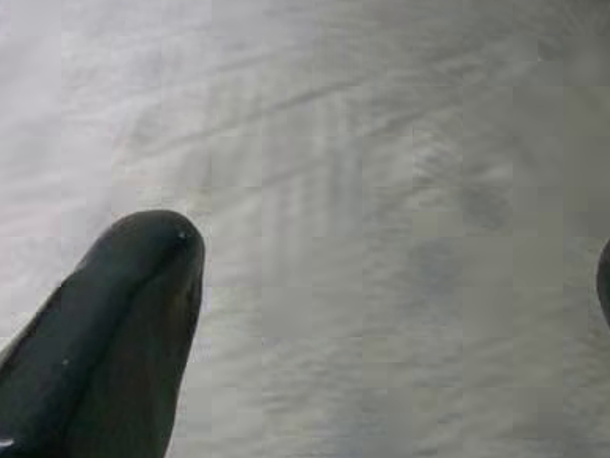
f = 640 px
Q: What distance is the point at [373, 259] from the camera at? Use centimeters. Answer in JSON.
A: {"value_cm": 56.1}
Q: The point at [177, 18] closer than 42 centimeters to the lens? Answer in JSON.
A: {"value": false}
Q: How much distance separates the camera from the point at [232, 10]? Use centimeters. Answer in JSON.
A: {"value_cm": 86.7}
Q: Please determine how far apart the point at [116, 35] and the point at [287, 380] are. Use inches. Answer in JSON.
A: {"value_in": 19.6}
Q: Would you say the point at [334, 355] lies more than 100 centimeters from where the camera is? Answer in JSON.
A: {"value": false}
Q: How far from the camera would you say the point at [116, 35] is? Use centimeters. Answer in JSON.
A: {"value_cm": 76.6}
